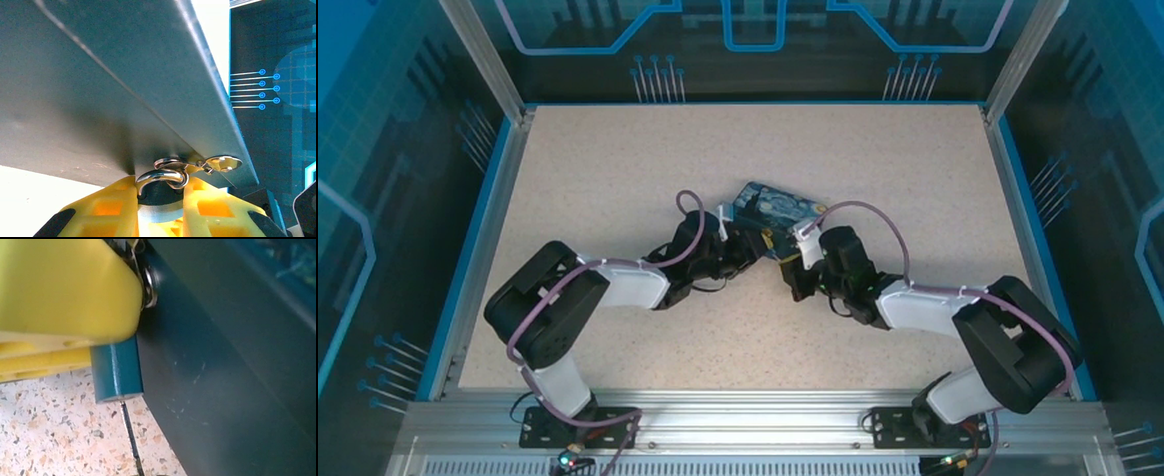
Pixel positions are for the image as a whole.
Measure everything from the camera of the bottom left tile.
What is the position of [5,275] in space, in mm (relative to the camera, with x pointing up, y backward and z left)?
(15, -60, 27)

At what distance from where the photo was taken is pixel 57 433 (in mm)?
168

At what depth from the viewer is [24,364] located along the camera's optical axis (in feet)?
0.284

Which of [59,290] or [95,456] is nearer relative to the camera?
[59,290]

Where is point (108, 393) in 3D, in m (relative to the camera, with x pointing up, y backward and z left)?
(-0.009, -0.082, 0.012)

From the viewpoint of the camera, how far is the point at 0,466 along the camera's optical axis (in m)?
0.166

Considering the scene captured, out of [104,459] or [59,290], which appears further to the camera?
[104,459]

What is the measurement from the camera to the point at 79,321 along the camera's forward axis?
2.86 inches

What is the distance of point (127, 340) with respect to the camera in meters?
0.085

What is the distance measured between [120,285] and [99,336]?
1.4 cm

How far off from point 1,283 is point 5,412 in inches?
5.46

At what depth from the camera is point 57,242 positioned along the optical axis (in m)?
0.068

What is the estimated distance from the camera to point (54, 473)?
0.158 m

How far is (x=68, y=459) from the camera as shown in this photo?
0.526ft

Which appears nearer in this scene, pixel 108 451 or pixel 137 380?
pixel 137 380

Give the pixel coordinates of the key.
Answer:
(134, 449)

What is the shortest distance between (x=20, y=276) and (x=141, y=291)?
0.033 m
